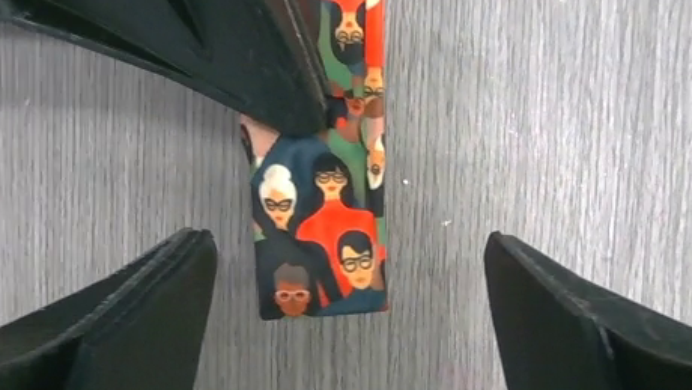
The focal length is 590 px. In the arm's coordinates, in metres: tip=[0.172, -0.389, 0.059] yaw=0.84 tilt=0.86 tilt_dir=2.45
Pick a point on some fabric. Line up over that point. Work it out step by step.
Fabric: pixel (316, 185)
Spot straight below the gripper: (353, 235)
Offset right in the picture ≈ -0.011 m
Offset up in the picture ≈ 0.015 m
Picture right, in the arm's axes = (cos(yaw), sin(yaw)) = (cos(0.84), sin(0.84)) = (0.667, 0.745)
Picture up, in the arm's axes = (-sin(yaw), cos(yaw)) = (-0.745, 0.667)
Move = offset right × picture right + offset up × picture up = -0.011 × (0.667, 0.745) + 0.015 × (-0.745, 0.667) = (-0.019, 0.002) m
Goal = tip + move = (0.172, -0.389) + (-0.019, 0.002) = (0.153, -0.387) m
Distance to move = √((-0.019)² + 0.002²) = 0.019 m
Lined up already (within 0.02 m)? 0.019 < 0.02, so yes
